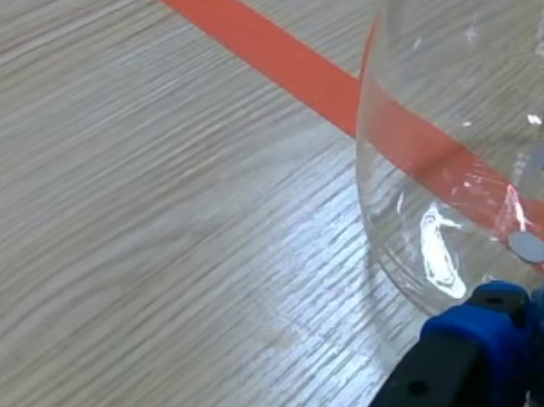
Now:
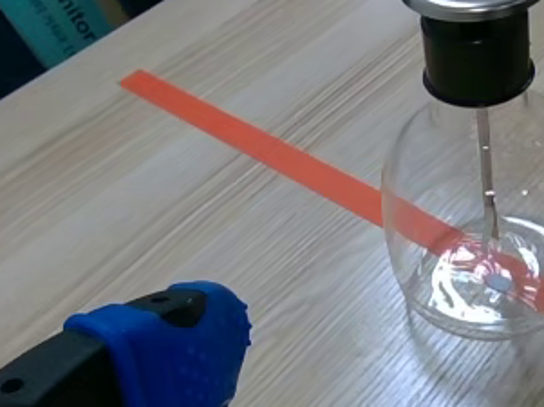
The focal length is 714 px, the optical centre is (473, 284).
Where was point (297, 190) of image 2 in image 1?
[202, 44]
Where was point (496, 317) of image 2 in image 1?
hidden
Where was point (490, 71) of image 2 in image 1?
out of view
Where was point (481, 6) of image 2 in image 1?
out of view
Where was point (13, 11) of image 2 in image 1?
out of view
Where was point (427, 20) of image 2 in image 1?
out of view
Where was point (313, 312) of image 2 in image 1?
[201, 251]
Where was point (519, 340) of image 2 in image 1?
out of view
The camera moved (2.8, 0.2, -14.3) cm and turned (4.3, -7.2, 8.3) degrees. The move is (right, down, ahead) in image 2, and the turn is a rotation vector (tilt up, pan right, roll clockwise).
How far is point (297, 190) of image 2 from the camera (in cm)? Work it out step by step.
Match in image 1: (202, 44)
Lens distortion: small
With the camera's turn undone = (202, 44) rotated by (-4.3, 7.2, -8.3) degrees = (279, 143)
Shift in y = 143 - 190 = -47 px
Pixels from centre = 143 - 284 = -141 px
Depth = (focal length * move down - pixels from centre * move ahead) / shift = (714 * 0.2 - (-141) * (-14.3)) / (-47) = (142.8 - 2016.3) / (-47) = -1873.5 / (-47) = 39.9 cm
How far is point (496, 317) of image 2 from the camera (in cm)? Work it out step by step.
Match in image 1: hidden, so can't triangulate
Depth by eye ~ 30.3 cm
